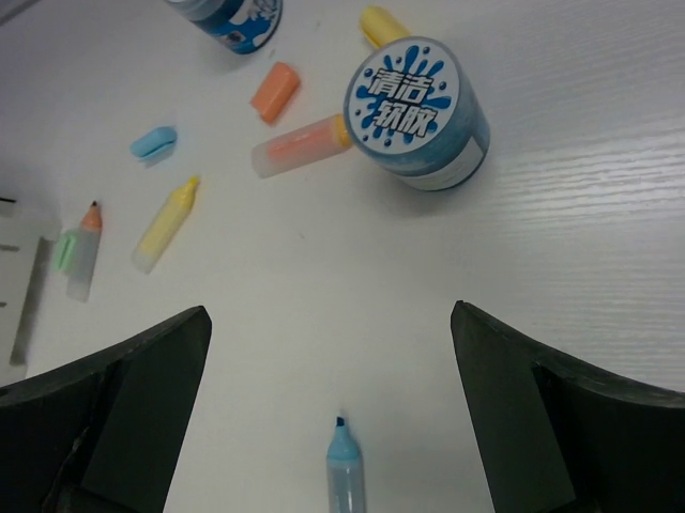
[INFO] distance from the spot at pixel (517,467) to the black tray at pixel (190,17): black tray not visible
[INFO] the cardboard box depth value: not in frame
